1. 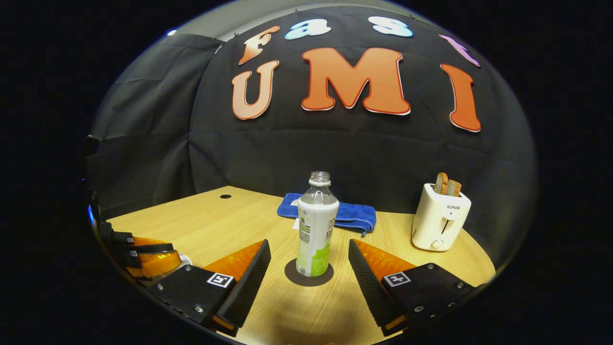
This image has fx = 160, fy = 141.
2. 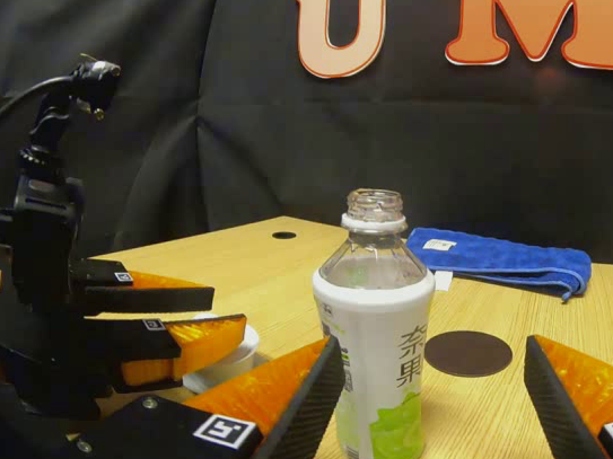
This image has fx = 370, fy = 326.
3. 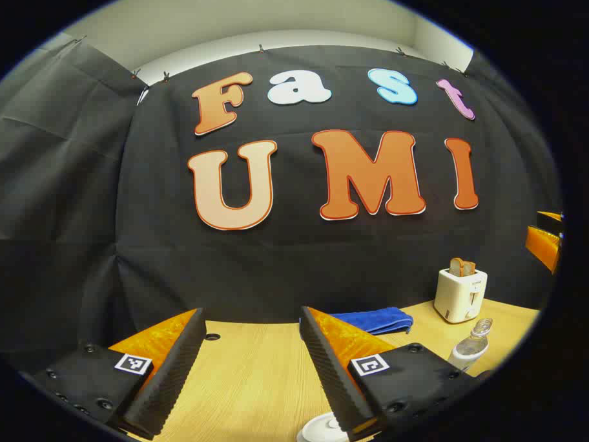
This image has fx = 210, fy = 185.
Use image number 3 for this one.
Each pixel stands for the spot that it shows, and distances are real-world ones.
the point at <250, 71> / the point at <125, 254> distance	1.019 metres
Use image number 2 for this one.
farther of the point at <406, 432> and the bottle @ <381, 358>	The point at <406, 432>
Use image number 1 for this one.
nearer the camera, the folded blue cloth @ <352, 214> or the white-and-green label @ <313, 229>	The white-and-green label
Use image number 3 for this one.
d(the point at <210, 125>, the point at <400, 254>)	0.848 metres
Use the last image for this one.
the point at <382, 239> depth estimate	0.642 metres
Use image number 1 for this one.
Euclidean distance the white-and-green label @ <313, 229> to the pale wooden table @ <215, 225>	0.360 metres
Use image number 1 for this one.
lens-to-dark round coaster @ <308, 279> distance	0.217 metres
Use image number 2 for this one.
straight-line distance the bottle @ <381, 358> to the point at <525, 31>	0.581 metres
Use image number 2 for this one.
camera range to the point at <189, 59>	0.923 metres
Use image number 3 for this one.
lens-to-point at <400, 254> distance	0.629 metres
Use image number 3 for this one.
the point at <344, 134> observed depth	0.631 metres
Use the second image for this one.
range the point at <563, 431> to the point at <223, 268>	0.601 metres
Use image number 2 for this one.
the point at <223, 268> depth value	0.633 metres
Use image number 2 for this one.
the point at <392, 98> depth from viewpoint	0.633 metres
